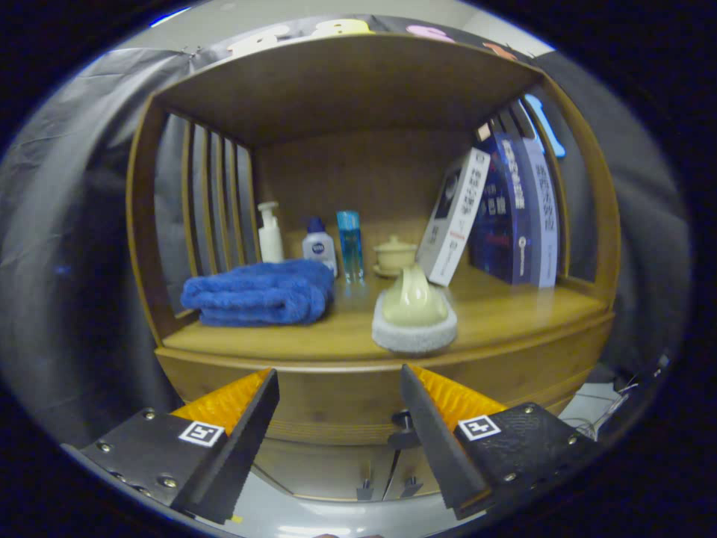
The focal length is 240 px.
[request] Estimate how far from the lens the drawer located at (341, 407) is. Report lengths in meters. A rough figure will do. Tell me briefly.
[reply] Maybe 0.18 metres.
[request] Depth-wise, which is further back, the wooden cabinet located at (371, 224) or the folded blue towel located at (259, 293)? Answer in a sentence.
[reply] The farther one is the wooden cabinet.
[request] Which is further into the scene, the spot at (338, 383) or the spot at (380, 275)? Answer in a sentence.
[reply] The spot at (380, 275) sits farther back.
[request] Could you estimate how far the spot at (538, 211) is from the camera in meters? A rough figure will do. Tell me briefly.
[reply] 0.26 metres or so.
[request] Is it the case that the spot at (433, 130) lies farther from the camera than the spot at (290, 425)?
[reply] Yes
